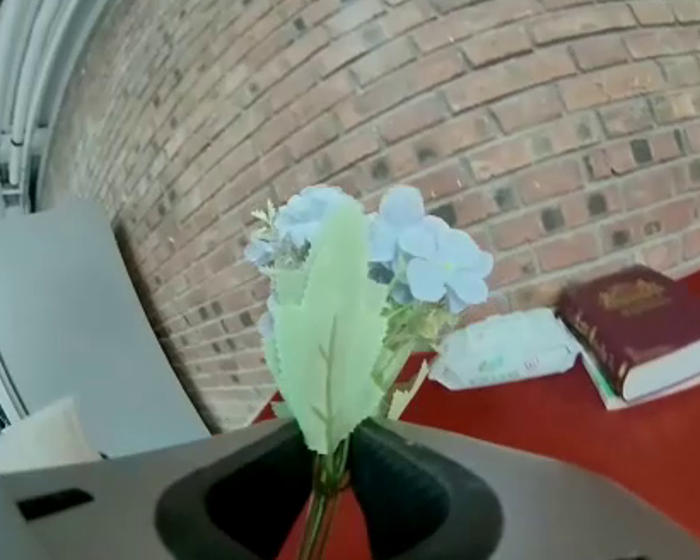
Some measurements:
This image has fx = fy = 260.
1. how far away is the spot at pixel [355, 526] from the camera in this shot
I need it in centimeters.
The camera is 19.4 cm from the spot at pixel [355, 526].
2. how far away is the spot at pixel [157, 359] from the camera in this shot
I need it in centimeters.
The camera is 74.0 cm from the spot at pixel [157, 359].
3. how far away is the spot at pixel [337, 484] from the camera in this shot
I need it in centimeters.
The camera is 9.1 cm from the spot at pixel [337, 484].
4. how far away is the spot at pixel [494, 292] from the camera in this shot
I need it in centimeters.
The camera is 42.5 cm from the spot at pixel [494, 292].
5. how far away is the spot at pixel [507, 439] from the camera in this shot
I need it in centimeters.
The camera is 23.7 cm from the spot at pixel [507, 439].
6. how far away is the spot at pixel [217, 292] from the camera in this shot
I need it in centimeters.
The camera is 66.9 cm from the spot at pixel [217, 292].
